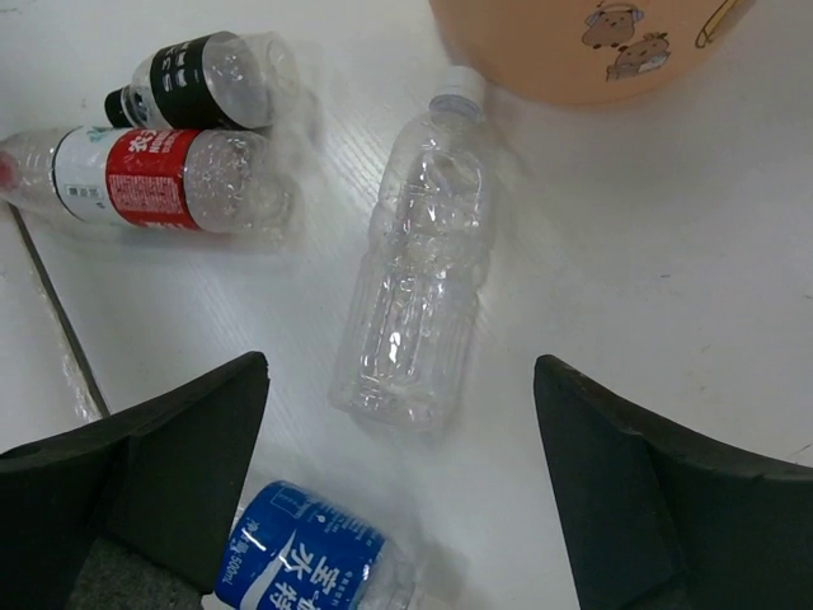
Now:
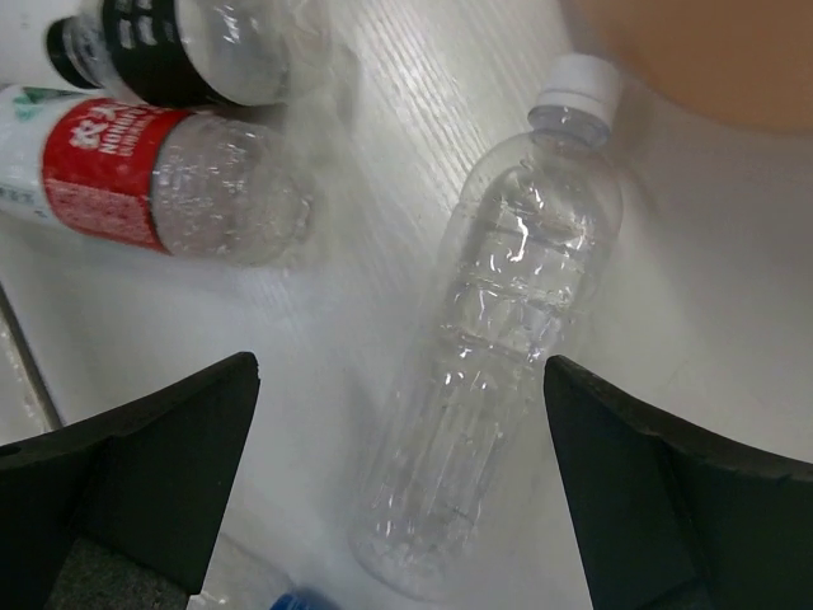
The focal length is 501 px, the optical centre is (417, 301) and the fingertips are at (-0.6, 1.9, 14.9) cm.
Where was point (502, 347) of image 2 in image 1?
[433, 270]
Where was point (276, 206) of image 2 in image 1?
[267, 188]
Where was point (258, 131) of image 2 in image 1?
[254, 135]
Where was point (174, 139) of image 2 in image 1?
[198, 140]
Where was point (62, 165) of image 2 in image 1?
[121, 164]
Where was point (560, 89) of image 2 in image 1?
[447, 85]
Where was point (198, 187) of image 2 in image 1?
[215, 167]
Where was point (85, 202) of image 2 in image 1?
[135, 188]
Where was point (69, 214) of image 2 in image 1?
[122, 200]
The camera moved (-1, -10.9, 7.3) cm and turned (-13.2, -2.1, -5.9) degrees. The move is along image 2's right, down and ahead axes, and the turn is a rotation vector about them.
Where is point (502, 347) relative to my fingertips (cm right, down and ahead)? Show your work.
Match in image 1: (433, 270)
Lens distortion: small
Corrected for the turn = (433, 270) rotated by (13.2, 2.1, 5.9) degrees = (462, 153)
Parallax in y = 153 − 347 = -194 px
Pixels from centre = 153 − 301 = -148 px
Depth = (focal length × move down − pixels from centre × move ahead) ÷ parallax = (501 × (-10.9) − (-148) × 7.3) ÷ (-194) = (-5460.9 − (-1080.4)) ÷ (-194) = -4380.5 ÷ (-194) = 22.6 cm
Right of the camera = (x − centre x) × depth ÷ focal length = (502 − 417) × 22.6 ÷ 501 = 3.8 cm
Down from the camera = (y − centre y) × depth ÷ focal length = (347 − 301) × 22.6 ÷ 501 = 2.1 cm
From the fingertips = (right, down, depth) − fingertips = (3.8, 2.1, 22.6) − (-0.6, 1.9, 14.9) = (4.4, 0.2, 7.7) cm
Would closing now pinch that exact spot? no
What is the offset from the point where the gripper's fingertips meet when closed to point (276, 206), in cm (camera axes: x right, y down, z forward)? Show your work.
Match in image 1: (267, 188)
Lens distortion: small
Corrected for the turn = (267, 188) rotated by (13.2, 2.1, 5.9) degrees = (294, 44)
Parallax in y = 44 − 206 = -162 px
Pixels from centre = 44 − 301 = -257 px
Depth = (focal length × move down − pixels from centre × move ahead) ÷ parallax = (501 × (-10.9) − (-257) × 7.3) ÷ (-162) = (-5460.9 − (-1876.1)) ÷ (-162) = -3584.8 ÷ (-162) = 22.1 cm
Right of the camera = (x − centre x) × depth ÷ focal length = (276 − 417) × 22.1 ÷ 501 = -6.2 cm
Down from the camera = (y − centre y) × depth ÷ focal length = (206 − 301) × 22.1 ÷ 501 = -4.2 cm
From the fingertips = (right, down, depth) − fingertips = (-6.2, -4.2, 22.1) − (-0.6, 1.9, 14.9) = (-5.6, -6.1, 7.2) cm
Would closing now pinch that exact spot? no
